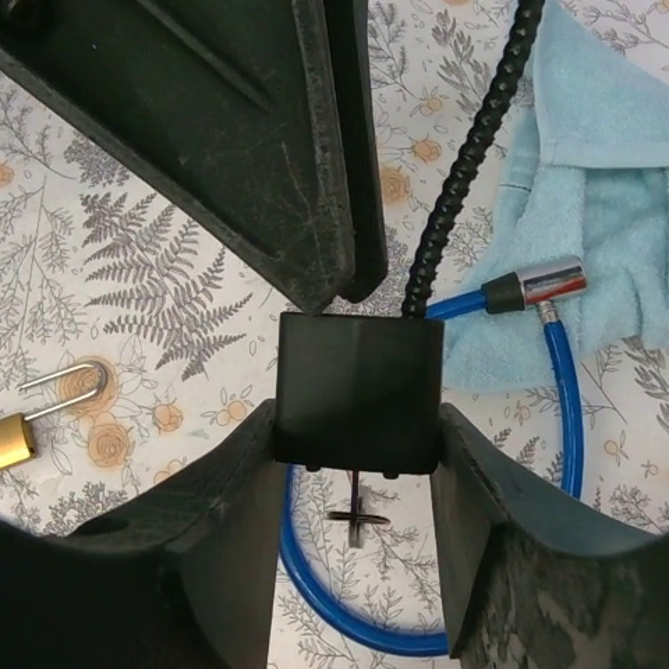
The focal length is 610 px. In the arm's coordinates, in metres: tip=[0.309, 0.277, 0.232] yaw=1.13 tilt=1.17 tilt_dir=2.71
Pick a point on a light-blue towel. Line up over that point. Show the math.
Light-blue towel: pixel (646, 188)
Spot straight below the gripper: (359, 415)
Error right in the picture ≈ 0.182 m
Error up in the picture ≈ 0.183 m
Picture right, in the arm's axes = (cos(yaw), sin(yaw)) = (cos(1.13), sin(1.13)) = (0.427, 0.904)
Picture up, in the arm's axes = (-sin(yaw), cos(yaw)) = (-0.904, 0.427)
Move = error right × picture right + error up × picture up = 0.182 × (0.427, 0.904) + 0.183 × (-0.904, 0.427) = (-0.088, 0.243) m
Target = tip + move = (0.309, 0.277) + (-0.088, 0.243) = (0.221, 0.520) m
Length of the move = √((-0.088)² + 0.243²) = 0.258 m
Already lined up (within 0.02 m)? 0.258 ≥ 0.02, so no
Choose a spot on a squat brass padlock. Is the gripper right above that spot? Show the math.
Squat brass padlock: pixel (6, 435)
Spot straight below the gripper: (359, 415)
Error right in the picture ≈ -0.221 m
Error up in the picture ≈ 0.025 m, after correcting for the viewing angle (in raw pixels, the point is below the landing spot)
Picture right, in the arm's axes = (cos(yaw), sin(yaw)) = (cos(1.13), sin(1.13)) = (0.427, 0.904)
Picture up, in the arm's axes = (-sin(yaw), cos(yaw)) = (-0.904, 0.427)
Move = error right × picture right + error up × picture up = -0.221 × (0.427, 0.904) + 0.025 × (-0.904, 0.427) = (-0.117, -0.189) m
Target = tip + move = (0.309, 0.277) + (-0.117, -0.189) = (0.192, 0.088) m
Length of the move = √((-0.117)² + (-0.189)²) = 0.222 m
Lined up (within 0.02 m)? 0.222 ≥ 0.02, so no
